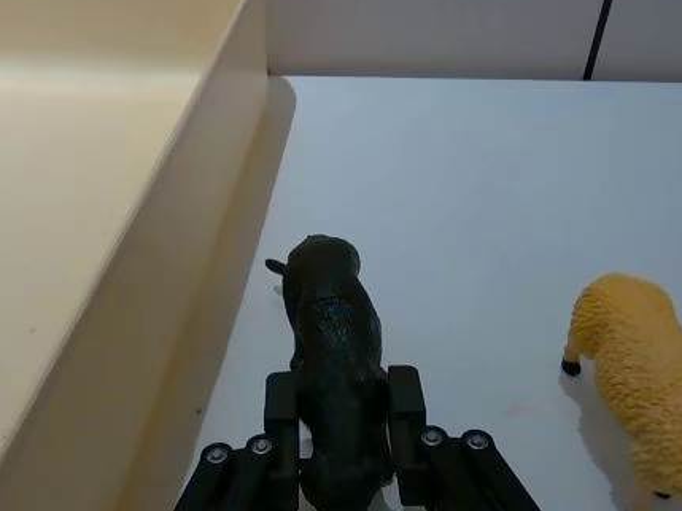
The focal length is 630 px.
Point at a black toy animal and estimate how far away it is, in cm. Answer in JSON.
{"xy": [329, 308], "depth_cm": 17.4}
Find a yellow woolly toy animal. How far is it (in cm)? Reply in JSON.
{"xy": [679, 416], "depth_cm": 14.6}
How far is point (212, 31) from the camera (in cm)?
32.8
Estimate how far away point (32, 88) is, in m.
0.347
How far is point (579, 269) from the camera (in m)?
0.249
